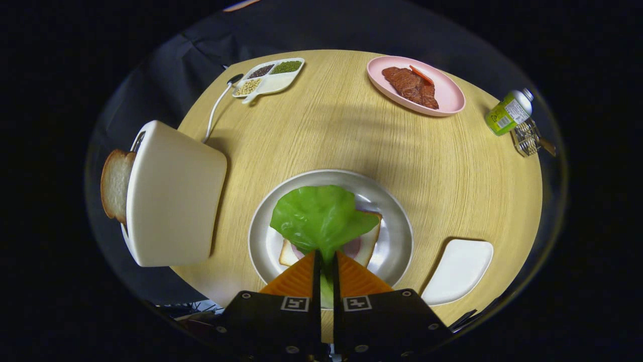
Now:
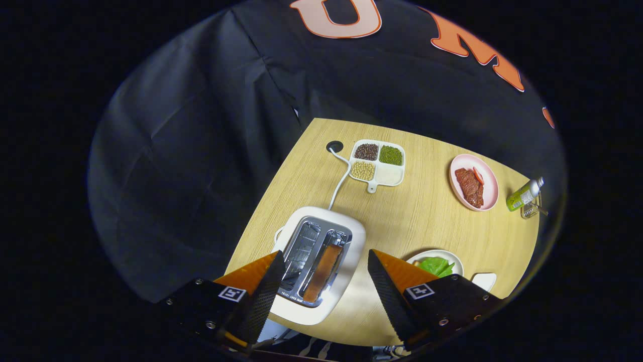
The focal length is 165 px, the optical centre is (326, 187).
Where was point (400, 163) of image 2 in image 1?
[294, 69]
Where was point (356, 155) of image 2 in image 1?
[249, 77]
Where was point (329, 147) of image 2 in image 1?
[230, 81]
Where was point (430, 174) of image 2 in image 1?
[340, 75]
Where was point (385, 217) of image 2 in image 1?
[262, 130]
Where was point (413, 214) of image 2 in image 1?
[302, 120]
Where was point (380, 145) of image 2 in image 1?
[278, 62]
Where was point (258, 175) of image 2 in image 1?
hidden
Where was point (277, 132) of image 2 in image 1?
hidden
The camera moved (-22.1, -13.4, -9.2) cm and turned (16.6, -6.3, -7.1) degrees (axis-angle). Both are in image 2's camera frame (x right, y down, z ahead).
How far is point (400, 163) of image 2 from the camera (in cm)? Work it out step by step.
Same point in image 1: (294, 69)
Lens distortion: too large to triangulate
Depth: about 44.6 cm
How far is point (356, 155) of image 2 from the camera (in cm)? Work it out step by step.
Same point in image 1: (249, 77)
Lens distortion: too large to triangulate
Depth: about 49.1 cm
